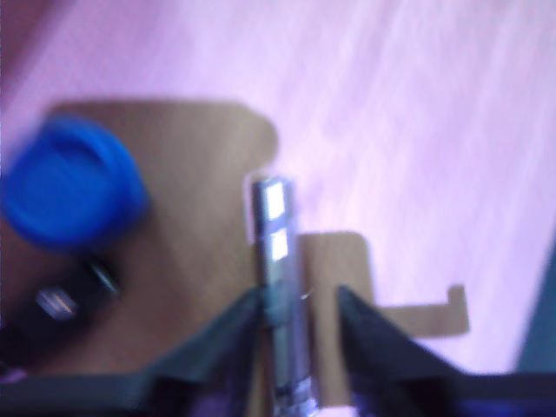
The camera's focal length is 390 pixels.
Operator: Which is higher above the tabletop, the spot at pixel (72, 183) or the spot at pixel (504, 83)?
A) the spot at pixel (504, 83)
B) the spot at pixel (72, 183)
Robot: B
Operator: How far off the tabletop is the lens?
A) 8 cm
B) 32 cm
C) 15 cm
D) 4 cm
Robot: C
